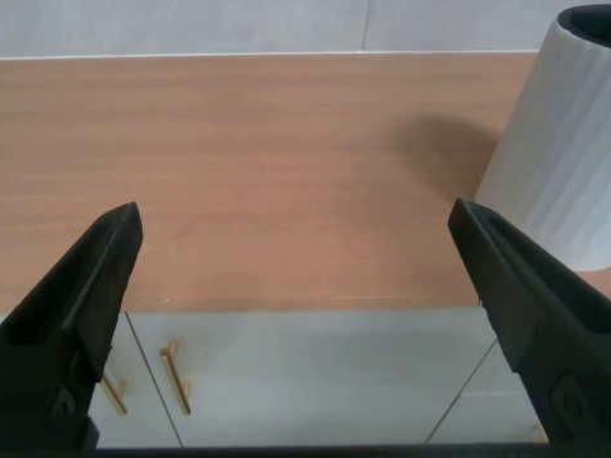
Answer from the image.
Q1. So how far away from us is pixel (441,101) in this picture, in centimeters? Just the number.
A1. 73.9

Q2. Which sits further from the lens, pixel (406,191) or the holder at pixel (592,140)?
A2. pixel (406,191)

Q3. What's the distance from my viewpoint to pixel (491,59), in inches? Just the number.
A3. 34.7

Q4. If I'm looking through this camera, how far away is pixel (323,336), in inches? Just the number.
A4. 18.1

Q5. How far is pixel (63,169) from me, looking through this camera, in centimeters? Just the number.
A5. 52.6

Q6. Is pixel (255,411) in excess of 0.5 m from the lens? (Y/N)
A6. Y.

